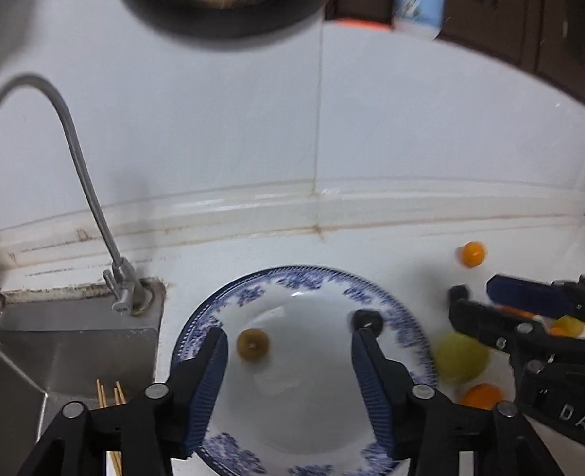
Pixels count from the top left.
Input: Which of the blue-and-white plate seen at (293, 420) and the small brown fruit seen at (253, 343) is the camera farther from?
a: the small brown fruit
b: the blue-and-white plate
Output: a: the small brown fruit
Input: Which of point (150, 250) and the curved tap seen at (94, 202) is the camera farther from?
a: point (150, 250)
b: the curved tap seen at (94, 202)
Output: a: point (150, 250)
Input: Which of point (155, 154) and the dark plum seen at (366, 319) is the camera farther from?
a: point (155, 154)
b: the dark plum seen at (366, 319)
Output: a: point (155, 154)
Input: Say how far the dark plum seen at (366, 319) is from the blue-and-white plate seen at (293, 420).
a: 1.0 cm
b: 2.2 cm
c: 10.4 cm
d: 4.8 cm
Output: c: 10.4 cm
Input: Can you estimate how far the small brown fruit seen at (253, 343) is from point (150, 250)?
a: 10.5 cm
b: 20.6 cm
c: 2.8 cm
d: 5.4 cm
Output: b: 20.6 cm
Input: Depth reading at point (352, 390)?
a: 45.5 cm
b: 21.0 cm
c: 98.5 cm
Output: b: 21.0 cm
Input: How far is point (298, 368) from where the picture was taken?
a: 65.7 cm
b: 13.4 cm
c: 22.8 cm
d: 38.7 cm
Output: c: 22.8 cm
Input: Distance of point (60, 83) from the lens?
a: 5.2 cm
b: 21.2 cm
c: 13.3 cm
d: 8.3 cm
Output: b: 21.2 cm
